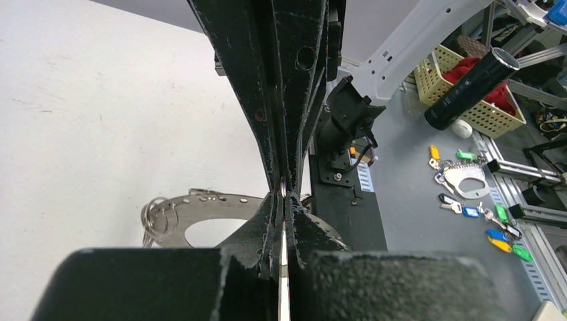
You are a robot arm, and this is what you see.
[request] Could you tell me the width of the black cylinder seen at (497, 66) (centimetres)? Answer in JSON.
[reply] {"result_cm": 6.7}
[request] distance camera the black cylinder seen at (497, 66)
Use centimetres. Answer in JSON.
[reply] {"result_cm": 60.4}
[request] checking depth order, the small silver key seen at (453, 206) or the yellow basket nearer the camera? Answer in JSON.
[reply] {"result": "small silver key"}
